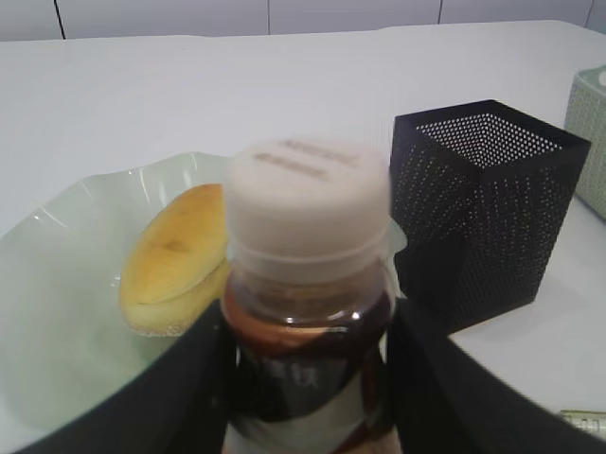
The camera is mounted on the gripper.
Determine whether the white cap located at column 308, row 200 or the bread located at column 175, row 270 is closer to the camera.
the white cap

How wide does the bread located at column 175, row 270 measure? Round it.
0.05 m

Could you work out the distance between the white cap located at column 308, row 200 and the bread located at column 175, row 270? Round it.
0.15 m

